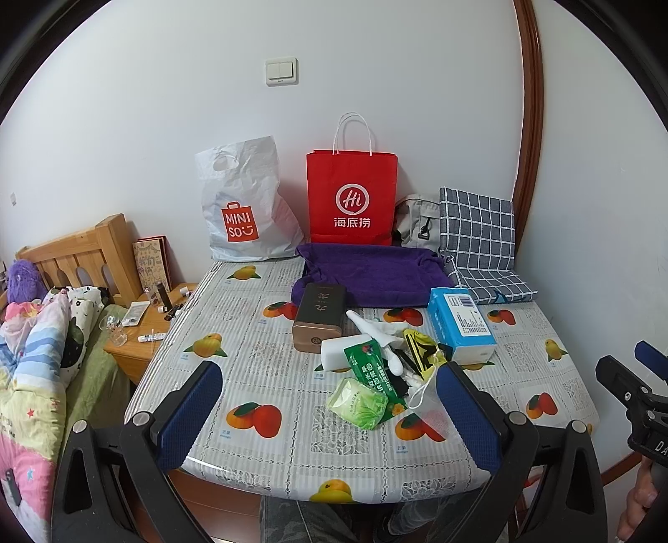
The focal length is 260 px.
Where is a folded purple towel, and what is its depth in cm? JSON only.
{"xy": [367, 273], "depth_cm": 63.0}
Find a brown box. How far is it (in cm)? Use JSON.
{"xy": [319, 315], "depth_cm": 42.1}
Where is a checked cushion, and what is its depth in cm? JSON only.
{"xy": [480, 239], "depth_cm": 61.1}
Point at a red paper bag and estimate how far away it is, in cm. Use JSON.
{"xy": [352, 195], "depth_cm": 62.4}
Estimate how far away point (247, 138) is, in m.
0.629
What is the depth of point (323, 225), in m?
0.680
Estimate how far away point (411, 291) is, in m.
0.565
